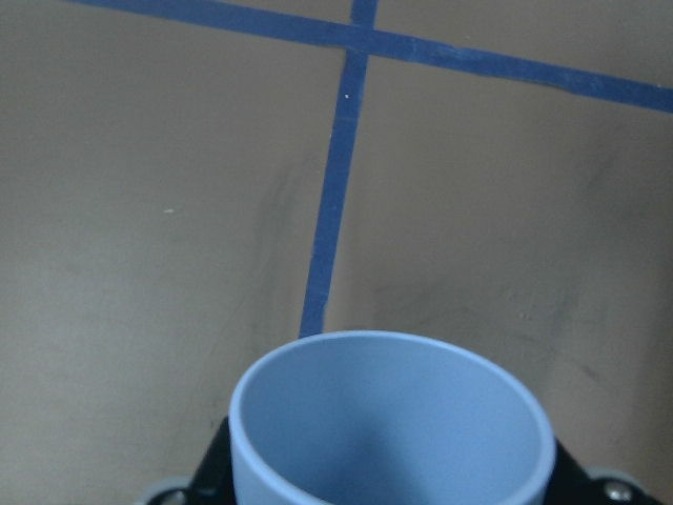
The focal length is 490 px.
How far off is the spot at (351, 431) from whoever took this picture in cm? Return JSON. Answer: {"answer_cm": 15.7}
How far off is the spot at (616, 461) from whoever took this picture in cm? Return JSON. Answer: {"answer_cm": 23.1}
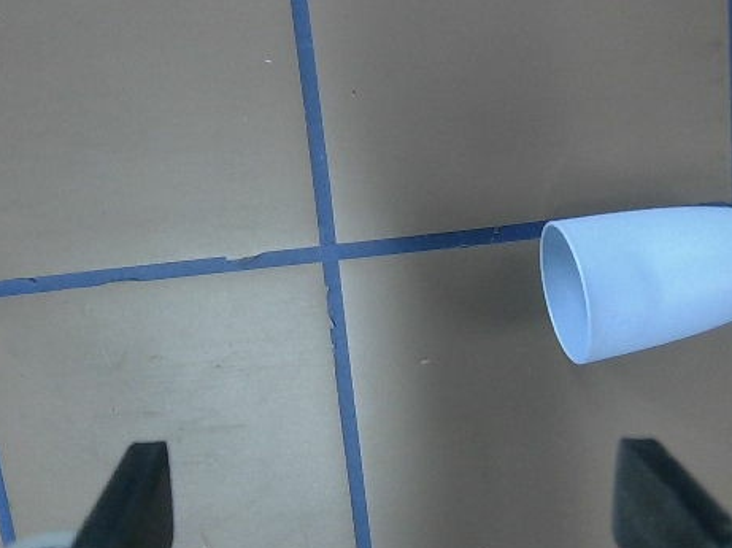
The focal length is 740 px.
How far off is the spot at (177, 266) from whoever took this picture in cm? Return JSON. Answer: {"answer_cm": 45.3}
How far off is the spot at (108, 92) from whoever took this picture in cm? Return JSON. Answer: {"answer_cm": 43.6}
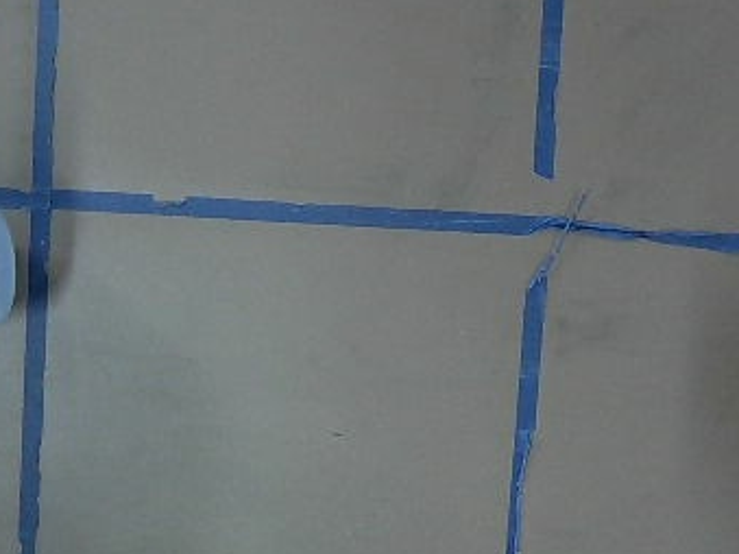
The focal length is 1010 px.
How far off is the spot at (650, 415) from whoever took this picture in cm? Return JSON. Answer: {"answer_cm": 49.9}
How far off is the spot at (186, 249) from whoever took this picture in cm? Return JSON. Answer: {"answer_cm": 49.8}
